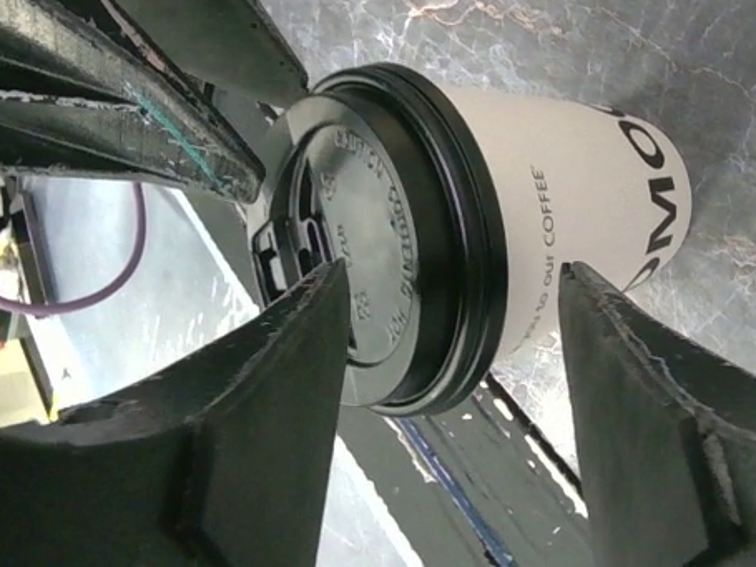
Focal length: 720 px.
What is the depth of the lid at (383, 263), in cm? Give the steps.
True span ≈ 8.5 cm
Edge pixels: (336, 75), (421, 413)
Apparent span = √((421 - 336)² + (413 - 75)²) = 349 px
Depth = focal length × true span / apparent span = 720 × 8.5 / 349 = 17.5 cm
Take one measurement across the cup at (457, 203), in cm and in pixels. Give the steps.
True span ≈ 7.7 cm
Edge pixels: (368, 67), (543, 334)
Apparent span = √((543 - 368)² + (334 - 67)²) = 319 px
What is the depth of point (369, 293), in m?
0.17
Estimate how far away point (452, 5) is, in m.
0.31
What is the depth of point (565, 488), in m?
0.29
